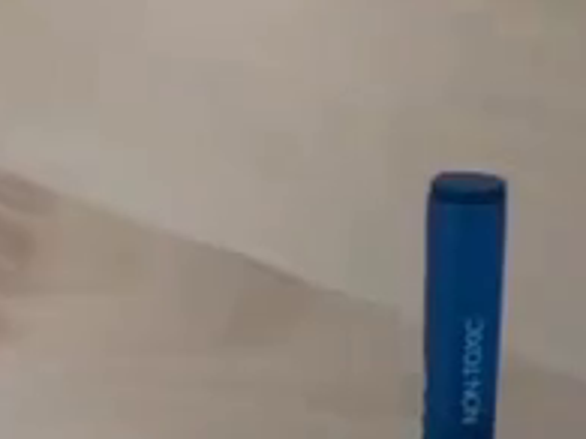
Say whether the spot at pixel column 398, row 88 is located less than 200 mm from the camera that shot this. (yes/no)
Yes
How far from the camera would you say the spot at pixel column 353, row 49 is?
135 mm
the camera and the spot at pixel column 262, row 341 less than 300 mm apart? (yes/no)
Yes
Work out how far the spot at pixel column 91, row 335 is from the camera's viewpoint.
151 mm
